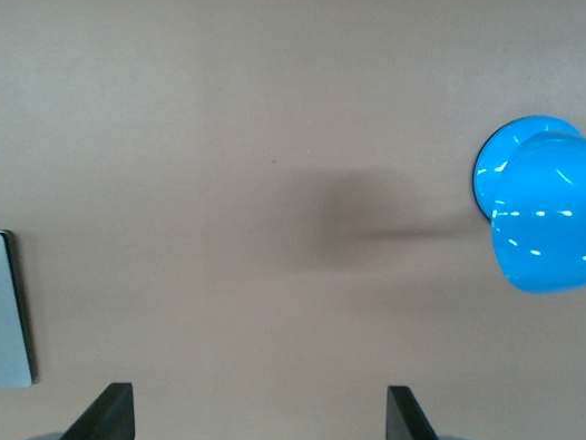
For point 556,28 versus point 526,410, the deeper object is point 526,410.
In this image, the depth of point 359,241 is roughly 54.0 centimeters.
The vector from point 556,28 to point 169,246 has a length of 52.2 centimeters.
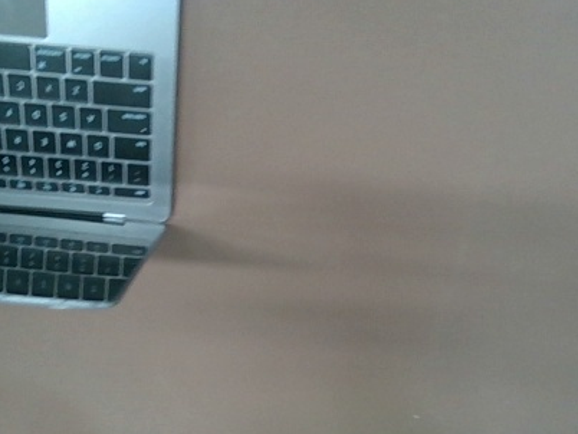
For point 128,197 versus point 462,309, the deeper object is point 462,309.
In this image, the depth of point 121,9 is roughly 36.4 centimeters.
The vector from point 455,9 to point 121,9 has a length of 22.2 centimeters.
